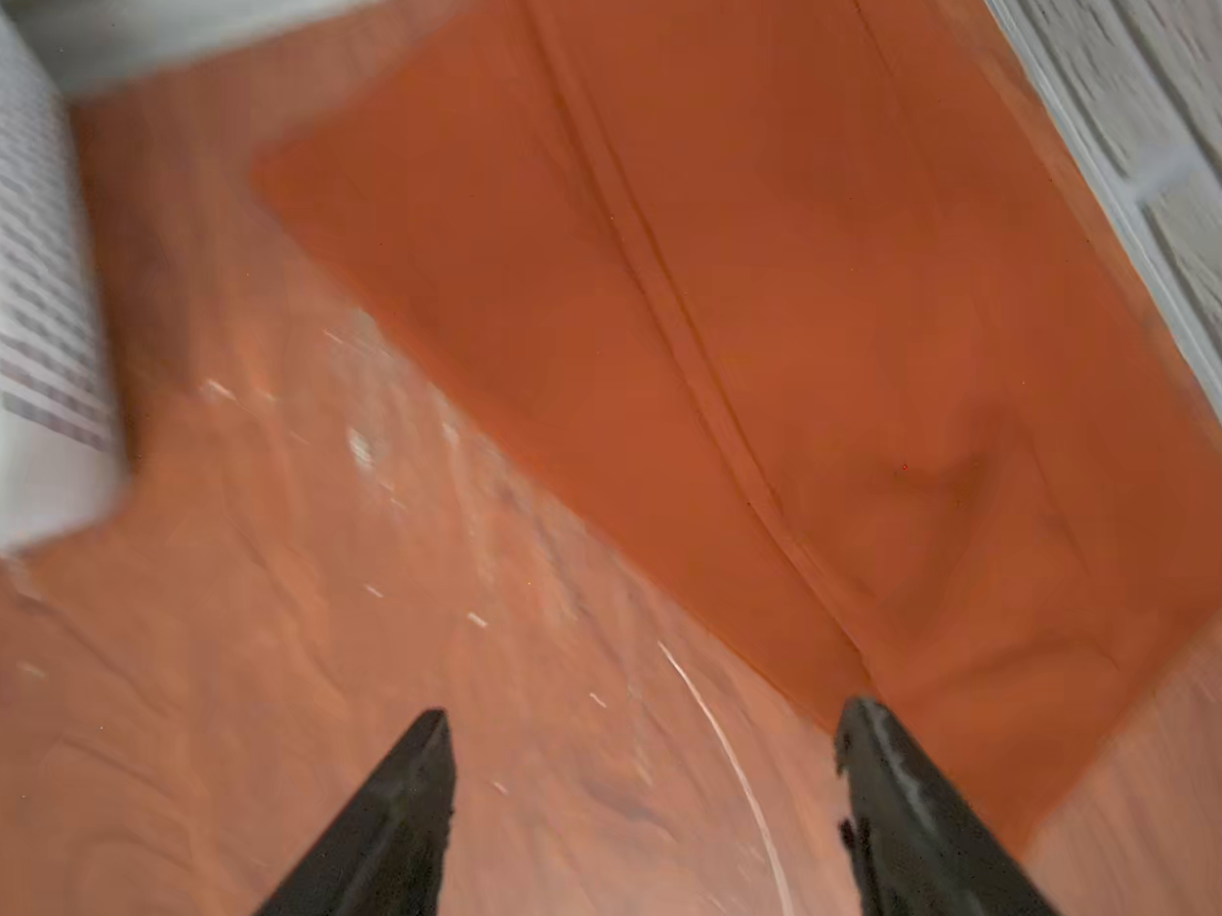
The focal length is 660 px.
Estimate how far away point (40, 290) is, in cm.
22.2
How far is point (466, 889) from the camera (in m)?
0.244
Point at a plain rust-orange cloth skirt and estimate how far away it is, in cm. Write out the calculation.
Position in the image: (692, 213)
Endpoints: (585, 516), (990, 87)
Apparent span = √((990 - 585)² + (516 - 87)²) = 590 px
Real span ≈ 28.1 cm
Depth = focal length · real span / apparent span = 660 · 28.1 / 590 = 31.4 cm
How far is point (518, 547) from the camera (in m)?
0.272
